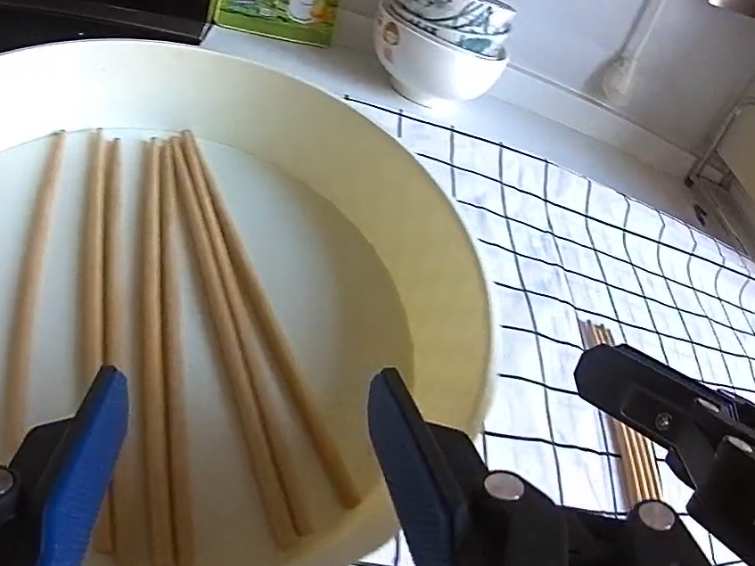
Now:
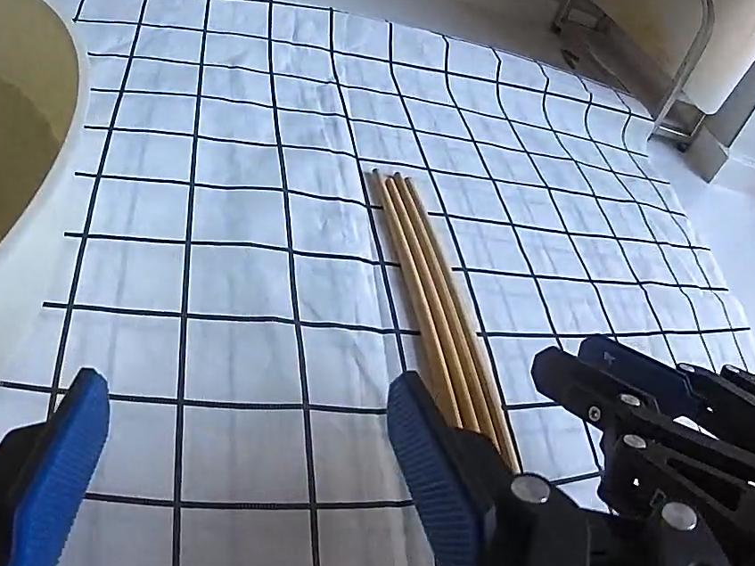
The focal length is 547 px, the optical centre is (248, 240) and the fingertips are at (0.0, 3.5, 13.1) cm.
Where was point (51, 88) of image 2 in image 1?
[385, 221]
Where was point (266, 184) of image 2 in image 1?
[521, 325]
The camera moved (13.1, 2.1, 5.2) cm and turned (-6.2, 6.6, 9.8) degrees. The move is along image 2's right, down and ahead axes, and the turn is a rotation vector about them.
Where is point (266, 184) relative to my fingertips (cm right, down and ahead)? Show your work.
Same point in image 1: (521, 325)
Lens distortion: too large to triangulate
Estimated depth ≈ 28.1 cm
Right of the camera = (x − centre x) × depth ÷ focal length = (266 − 248) × 28.1 ÷ 547 = 0.9 cm
Down from the camera = (y − centre y) × depth ÷ focal length = (184 − 240) × 28.1 ÷ 547 = -2.9 cm
Offset = (right, down, depth) − fingertips = (0.9, -2.9, 28.1) − (0.0, 3.5, 13.1) = (0.9, -6.4, 15.0) cm
Between the fingers? no
